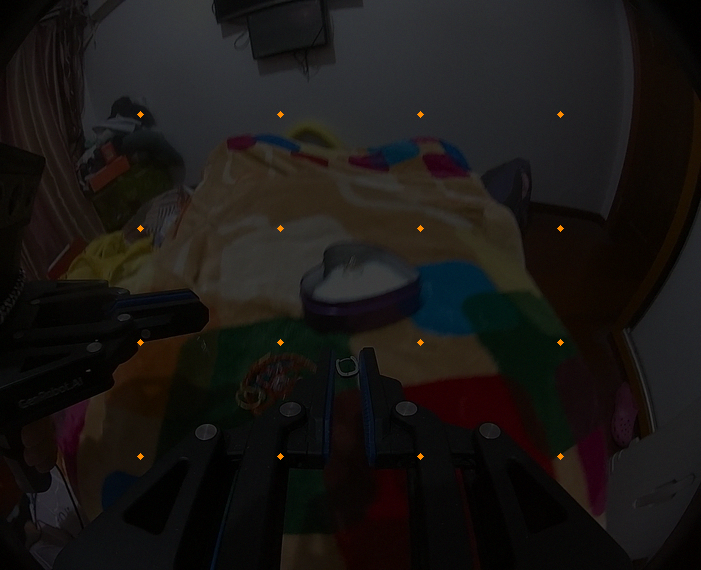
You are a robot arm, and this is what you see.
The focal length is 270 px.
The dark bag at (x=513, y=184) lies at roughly 42.1 inches from the camera.
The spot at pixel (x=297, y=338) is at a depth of 8.8 inches.
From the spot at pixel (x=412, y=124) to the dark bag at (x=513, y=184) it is 23.7 inches.
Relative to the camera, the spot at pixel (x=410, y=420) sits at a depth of 2.8 inches.
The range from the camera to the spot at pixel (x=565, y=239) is 46.6 inches.
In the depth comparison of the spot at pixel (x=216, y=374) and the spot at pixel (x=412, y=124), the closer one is the spot at pixel (x=216, y=374).
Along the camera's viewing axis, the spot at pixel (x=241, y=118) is 49.4 inches out.
